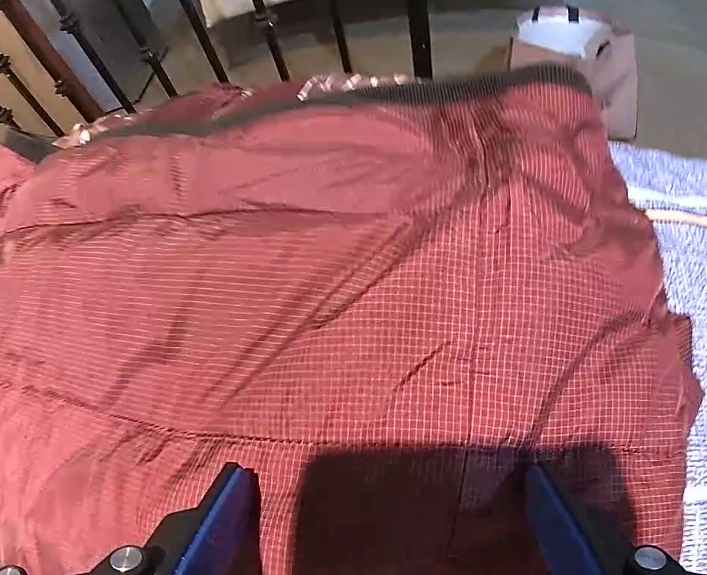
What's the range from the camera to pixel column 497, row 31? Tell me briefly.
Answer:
44.8 inches.
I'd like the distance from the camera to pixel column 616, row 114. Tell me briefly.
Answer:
Approximately 30.7 inches.
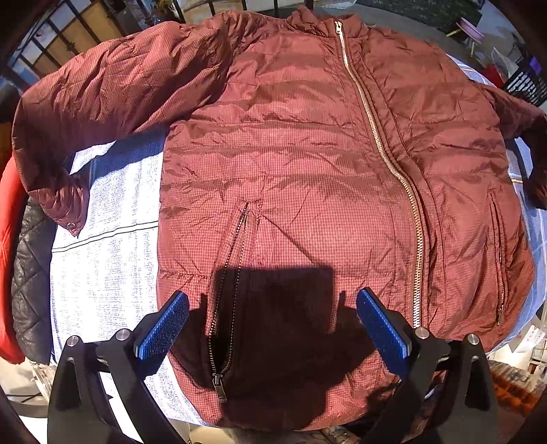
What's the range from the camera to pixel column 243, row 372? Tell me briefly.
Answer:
5.4 inches.
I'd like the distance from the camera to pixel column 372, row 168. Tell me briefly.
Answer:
Approximately 7.0 inches.
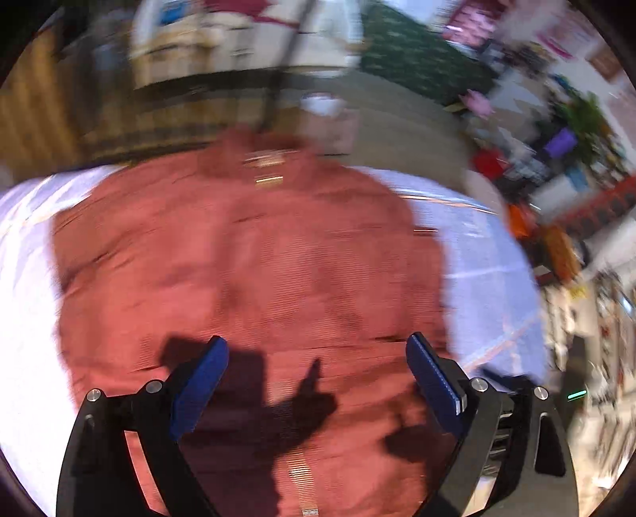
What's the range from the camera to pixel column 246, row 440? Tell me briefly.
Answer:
6.8 inches.
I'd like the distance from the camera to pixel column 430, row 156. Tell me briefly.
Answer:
Approximately 58.9 inches.
